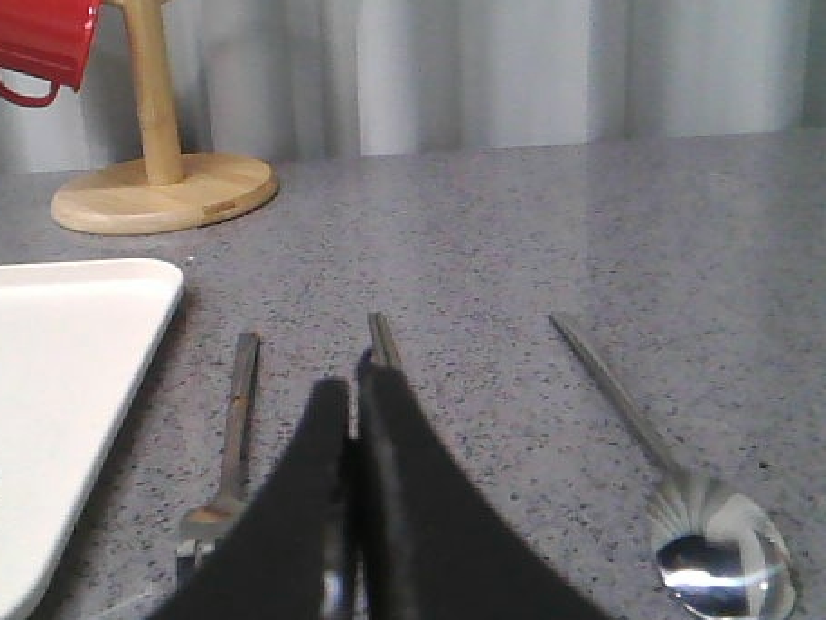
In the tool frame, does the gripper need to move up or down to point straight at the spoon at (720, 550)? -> down
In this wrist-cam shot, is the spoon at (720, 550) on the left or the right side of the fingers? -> right
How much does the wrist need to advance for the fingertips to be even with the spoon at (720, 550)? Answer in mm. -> 98
